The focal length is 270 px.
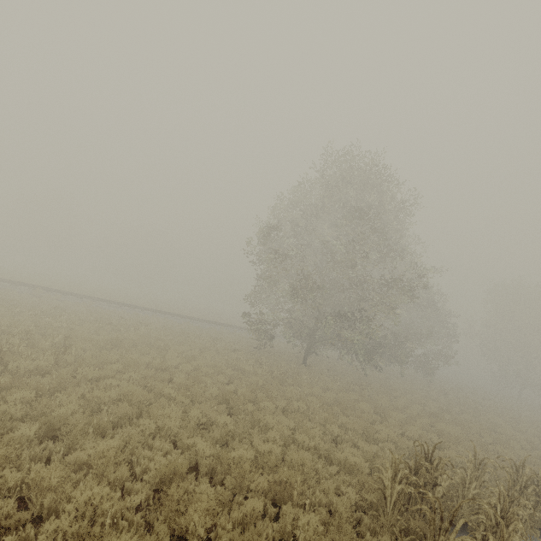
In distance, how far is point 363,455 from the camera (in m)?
8.86

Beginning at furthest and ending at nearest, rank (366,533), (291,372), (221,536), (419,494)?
(291,372)
(419,494)
(366,533)
(221,536)

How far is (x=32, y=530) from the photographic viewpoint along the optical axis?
4.02 metres

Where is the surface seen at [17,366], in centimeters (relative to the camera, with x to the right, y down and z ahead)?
(-883, 335, 955)

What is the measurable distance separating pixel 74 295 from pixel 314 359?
78.2 ft

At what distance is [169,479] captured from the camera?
223 inches

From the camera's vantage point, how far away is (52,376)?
9198mm

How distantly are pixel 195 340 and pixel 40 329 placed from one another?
31.5 feet

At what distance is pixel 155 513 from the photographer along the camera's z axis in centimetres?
508

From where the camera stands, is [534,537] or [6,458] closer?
[6,458]

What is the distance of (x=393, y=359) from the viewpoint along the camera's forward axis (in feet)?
90.3

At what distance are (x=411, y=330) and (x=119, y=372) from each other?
2568 centimetres

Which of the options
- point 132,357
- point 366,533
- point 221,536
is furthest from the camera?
point 132,357

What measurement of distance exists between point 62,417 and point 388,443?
1071 cm

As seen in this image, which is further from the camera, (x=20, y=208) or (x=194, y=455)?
(x=20, y=208)

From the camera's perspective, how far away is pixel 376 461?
8.47 meters

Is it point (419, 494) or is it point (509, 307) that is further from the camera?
point (509, 307)

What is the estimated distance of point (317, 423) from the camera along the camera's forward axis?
36.2ft

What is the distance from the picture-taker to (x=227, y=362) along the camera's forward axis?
16127mm

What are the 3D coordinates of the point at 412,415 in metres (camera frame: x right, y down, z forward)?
(7.90, 8.10, 15.26)
